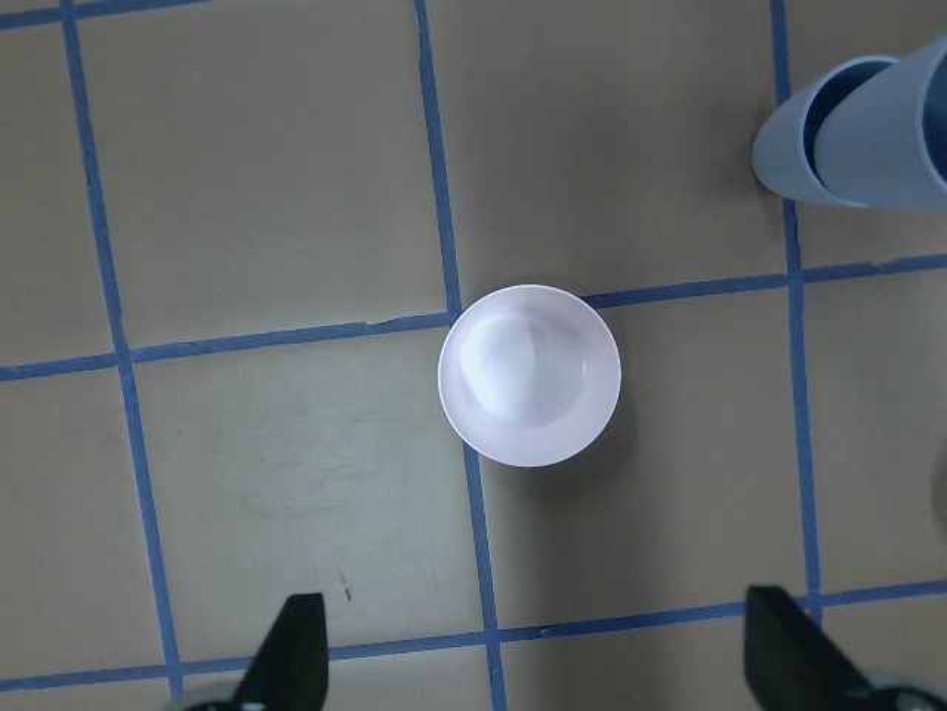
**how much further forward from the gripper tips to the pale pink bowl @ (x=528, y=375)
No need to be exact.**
33 centimetres

